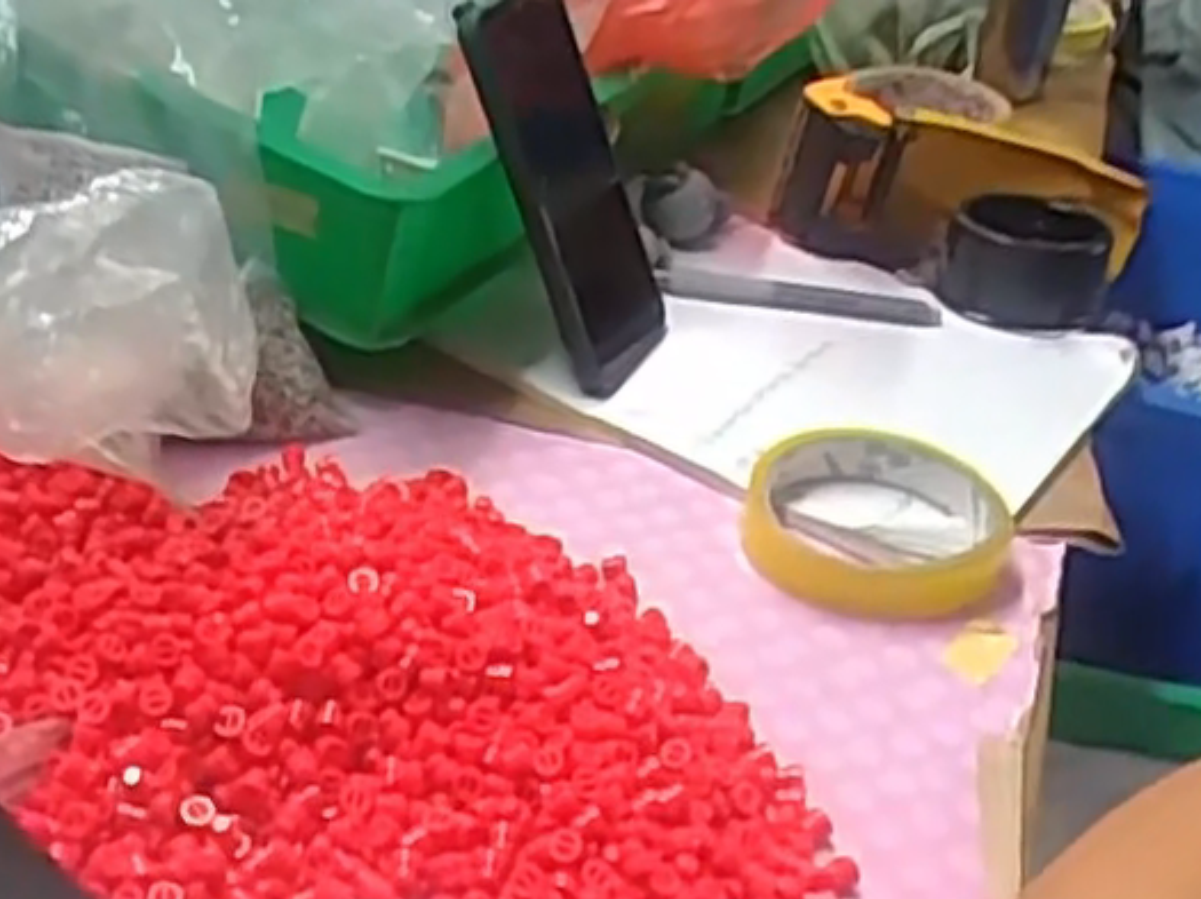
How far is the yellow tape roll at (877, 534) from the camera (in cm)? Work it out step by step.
Edge pixels: (738, 522), (1015, 522)
Physical size ≈ 10.4 cm
Size in pixels = 1015 - 738 = 277 px
Focal length ≈ 1510 px
Depth = focal length · physical size / size in pixels = 1510 · 10.4 / 277 = 56.7 cm
